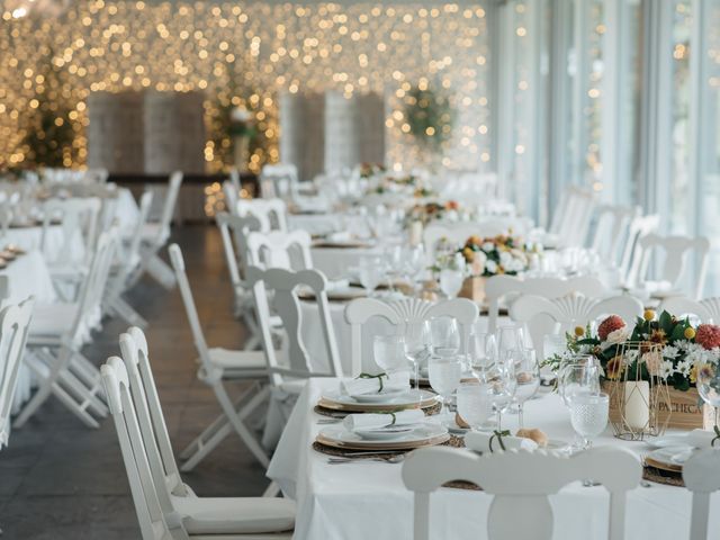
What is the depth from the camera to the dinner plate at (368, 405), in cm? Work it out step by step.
Edge pixels: (317, 402), (438, 401)
Actual span across the view ≈ 31.9 cm
Span in pixels = √((438 - 317)² + (402 - 401)²) = 121 px
Focal length ≈ 1240 px
Depth = focal length × actual span / span in pixels = 1240 × 31.9 / 121 = 326.9 cm
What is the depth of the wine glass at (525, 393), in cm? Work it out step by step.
Edge pixels: (519, 349), (523, 427)
Actual span across the view ≈ 18.4 cm
Span in pixels = √((523 - 519)² + (427 - 349)²) = 78 px
Depth = focal length × actual span / span in pixels = 1240 × 18.4 / 78 = 292.5 cm
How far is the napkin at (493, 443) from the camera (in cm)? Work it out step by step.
Edge pixels: (463, 439), (537, 447)
Actual span across the view ≈ 15.9 cm
Span in pixels = √((537 - 463)² + (447 - 439)²) = 74 px
Depth = focal length × actual span / span in pixels = 1240 × 15.9 / 74 = 266.4 cm
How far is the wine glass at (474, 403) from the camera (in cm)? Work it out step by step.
Edge pixels: (474, 383), (474, 428)
Actual span across the view ≈ 9.9 cm
Span in pixels = 428 - 383 = 45 px
Depth = focal length × actual span / span in pixels = 1240 × 9.9 / 45 = 272.8 cm
